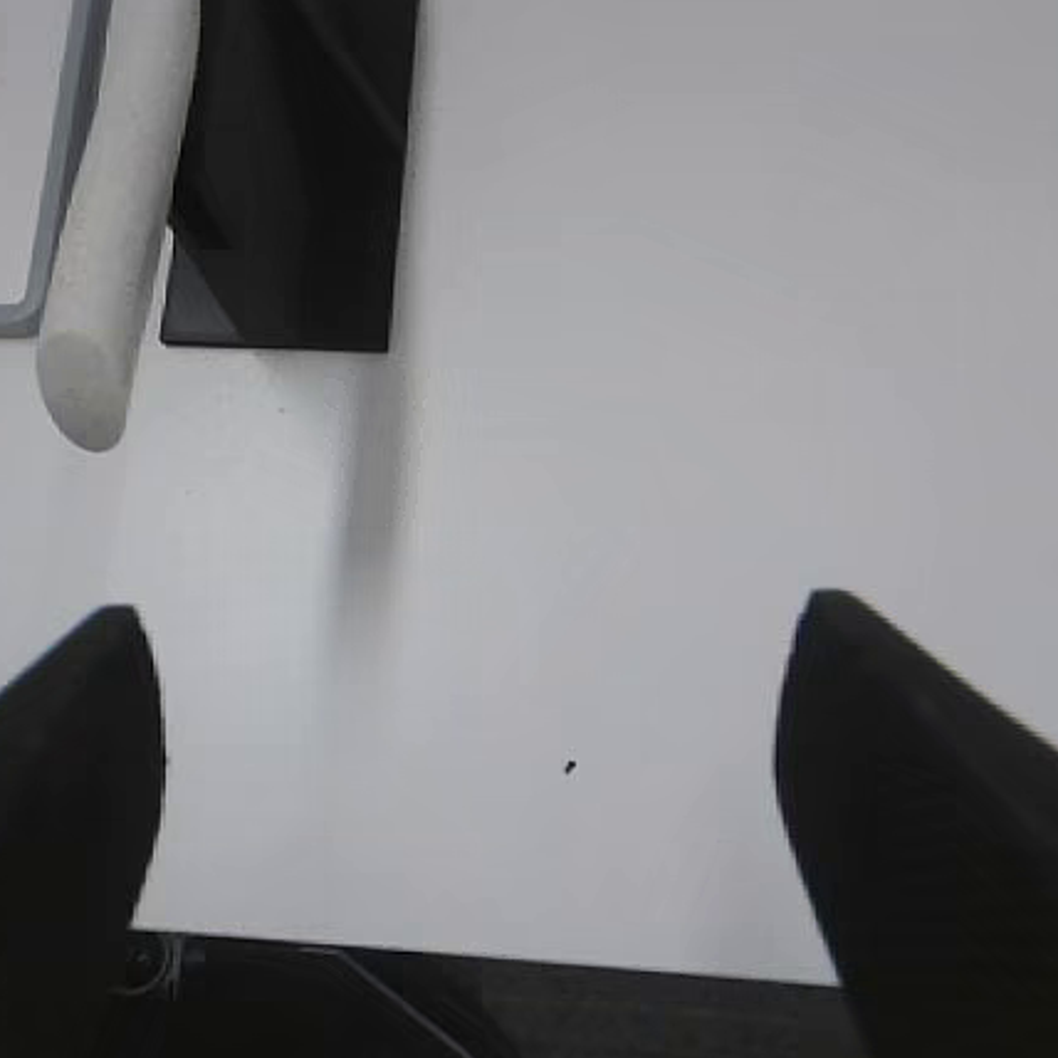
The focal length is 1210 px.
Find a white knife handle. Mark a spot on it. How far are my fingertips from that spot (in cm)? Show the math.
Where the fingertips would meet: at (475, 696), depth ≈ 12.1 cm
White knife handle: at (112, 238), depth ≈ 26.3 cm
Forward = object depth − fingertip depth = 26.3 − 12.1 = 14.2 cm
Right of the fingertips ≈ -8.0 cm
Down from the fingertips ≈ -6.9 cm
Distance = √(forward² + right² + down²) = √(14.2² + (-8.0)² + (-6.9)²) = 17.7 cm
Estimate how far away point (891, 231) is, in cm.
41.3
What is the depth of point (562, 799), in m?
0.363
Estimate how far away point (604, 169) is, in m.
0.427
